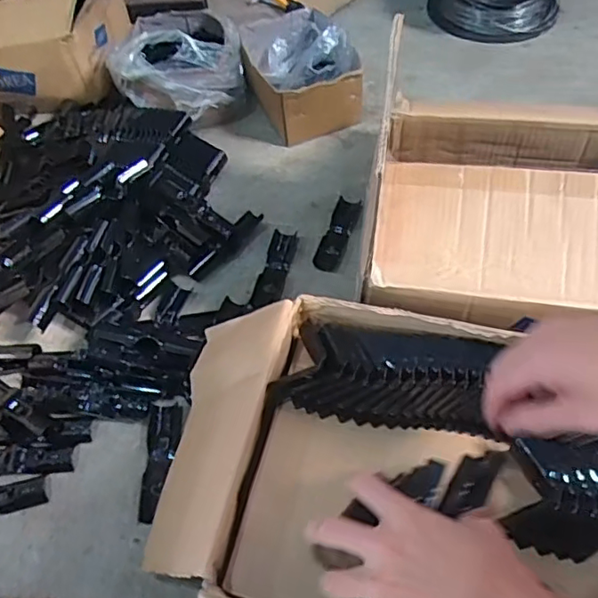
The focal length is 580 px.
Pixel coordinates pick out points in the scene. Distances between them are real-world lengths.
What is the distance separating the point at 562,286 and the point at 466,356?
113 millimetres

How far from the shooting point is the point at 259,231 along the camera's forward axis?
0.797 metres

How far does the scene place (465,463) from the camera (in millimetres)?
460

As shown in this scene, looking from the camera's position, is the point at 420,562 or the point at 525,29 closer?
the point at 420,562

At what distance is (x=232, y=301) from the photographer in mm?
741

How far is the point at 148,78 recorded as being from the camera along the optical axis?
87.8 cm

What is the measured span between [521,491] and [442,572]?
0.597 feet

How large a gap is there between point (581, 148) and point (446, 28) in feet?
1.588

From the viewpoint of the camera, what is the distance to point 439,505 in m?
0.449

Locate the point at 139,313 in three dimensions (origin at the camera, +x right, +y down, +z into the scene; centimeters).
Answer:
(-20.2, 1.9, 72.8)

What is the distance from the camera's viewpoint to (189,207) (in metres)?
0.790

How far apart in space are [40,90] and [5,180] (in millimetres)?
181

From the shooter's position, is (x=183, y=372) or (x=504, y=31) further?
(x=504, y=31)

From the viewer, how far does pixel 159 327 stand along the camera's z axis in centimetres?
71.2

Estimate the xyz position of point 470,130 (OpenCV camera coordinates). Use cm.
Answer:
(21.6, -21.3, 72.7)

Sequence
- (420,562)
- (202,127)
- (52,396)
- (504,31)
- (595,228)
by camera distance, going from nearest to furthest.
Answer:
(420,562), (595,228), (52,396), (202,127), (504,31)

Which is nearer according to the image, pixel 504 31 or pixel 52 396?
pixel 52 396

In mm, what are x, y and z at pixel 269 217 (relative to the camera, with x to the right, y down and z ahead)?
(-42, -116, 817)

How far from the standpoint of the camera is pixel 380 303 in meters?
0.590

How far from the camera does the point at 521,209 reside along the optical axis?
0.578 meters

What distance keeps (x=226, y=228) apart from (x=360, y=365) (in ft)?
1.055

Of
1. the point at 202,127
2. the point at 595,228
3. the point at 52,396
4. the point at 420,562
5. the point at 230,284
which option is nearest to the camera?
the point at 420,562

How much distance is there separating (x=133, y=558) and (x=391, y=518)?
31.4 cm
